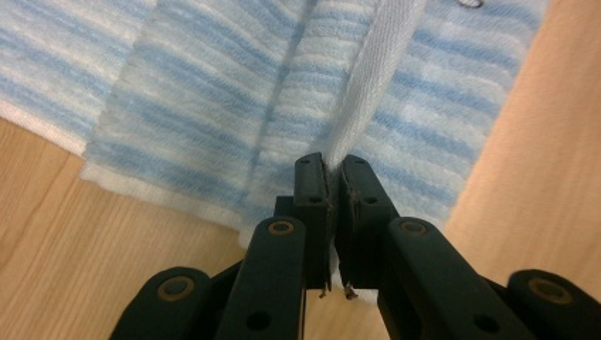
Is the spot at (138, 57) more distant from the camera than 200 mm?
no

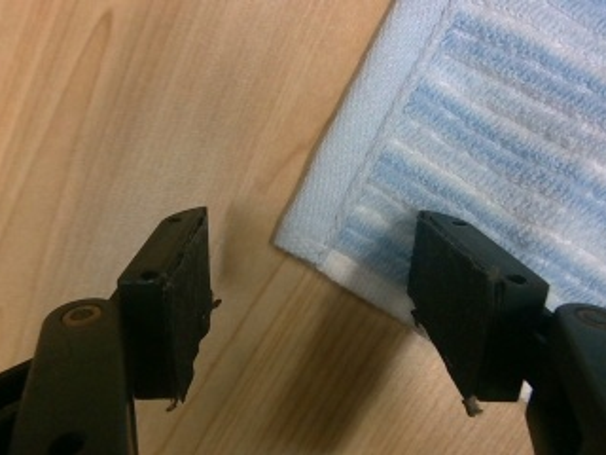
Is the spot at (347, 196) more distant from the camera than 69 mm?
yes

